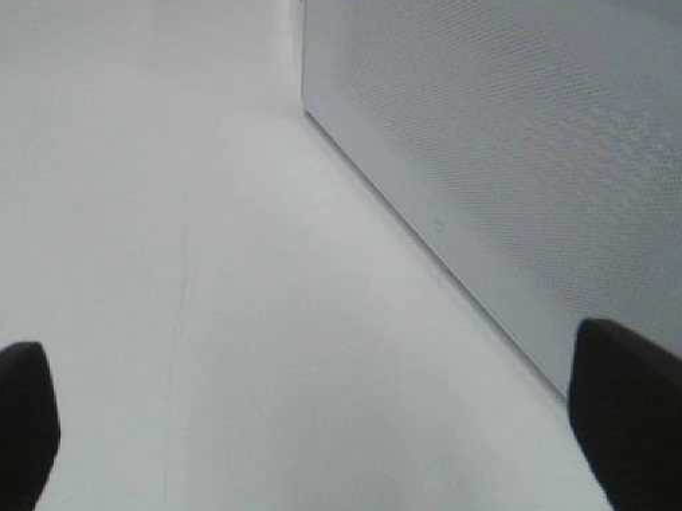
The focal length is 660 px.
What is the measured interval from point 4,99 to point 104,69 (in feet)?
0.283

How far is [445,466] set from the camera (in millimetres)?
380

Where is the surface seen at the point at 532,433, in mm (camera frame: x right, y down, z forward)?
(110, 102, 396)

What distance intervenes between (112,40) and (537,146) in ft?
1.432

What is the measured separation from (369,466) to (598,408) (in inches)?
10.95

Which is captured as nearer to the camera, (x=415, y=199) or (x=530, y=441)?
(x=530, y=441)

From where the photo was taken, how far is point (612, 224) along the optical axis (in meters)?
0.315

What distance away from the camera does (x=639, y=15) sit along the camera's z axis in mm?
257

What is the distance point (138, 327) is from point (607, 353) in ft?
1.165

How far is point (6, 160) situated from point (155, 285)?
0.572 ft

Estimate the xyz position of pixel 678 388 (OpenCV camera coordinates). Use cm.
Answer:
(4.6, 1.8, 9.5)

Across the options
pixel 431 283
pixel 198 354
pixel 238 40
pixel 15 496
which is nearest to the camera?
pixel 15 496

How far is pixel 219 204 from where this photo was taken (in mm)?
487

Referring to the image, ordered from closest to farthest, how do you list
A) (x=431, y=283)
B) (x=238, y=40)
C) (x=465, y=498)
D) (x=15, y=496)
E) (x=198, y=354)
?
(x=15, y=496) → (x=465, y=498) → (x=198, y=354) → (x=431, y=283) → (x=238, y=40)

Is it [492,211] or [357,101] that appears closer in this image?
[492,211]

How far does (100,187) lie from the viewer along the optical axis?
0.491 metres

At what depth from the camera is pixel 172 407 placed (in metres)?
0.391

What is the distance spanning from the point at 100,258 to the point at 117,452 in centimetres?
13.9

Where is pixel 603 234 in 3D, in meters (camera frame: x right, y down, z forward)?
(0.125, -0.011, 0.322)

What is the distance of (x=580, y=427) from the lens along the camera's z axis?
12.3 centimetres

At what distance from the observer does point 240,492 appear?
0.364 m

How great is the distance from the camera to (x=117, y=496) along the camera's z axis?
35.9cm

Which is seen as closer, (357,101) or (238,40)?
(357,101)
